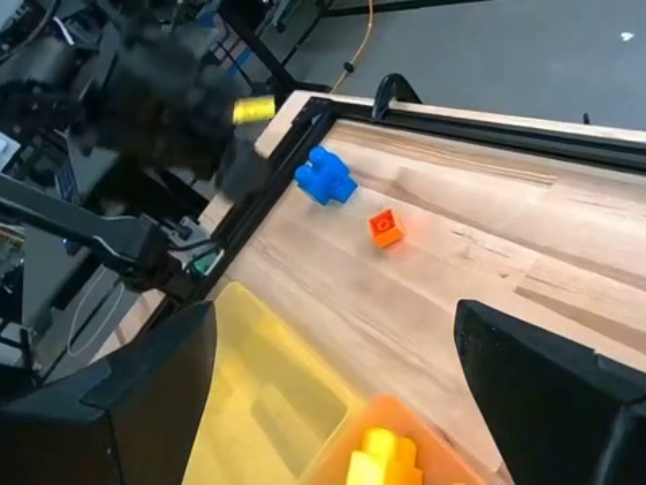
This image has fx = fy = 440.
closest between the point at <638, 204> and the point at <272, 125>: The point at <638, 204>.
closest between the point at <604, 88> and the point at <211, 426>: The point at <211, 426>.
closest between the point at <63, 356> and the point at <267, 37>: The point at <63, 356>.
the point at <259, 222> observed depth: 70.0 cm.
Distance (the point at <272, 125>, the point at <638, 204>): 61.0 cm.
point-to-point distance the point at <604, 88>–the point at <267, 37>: 258.9 cm.
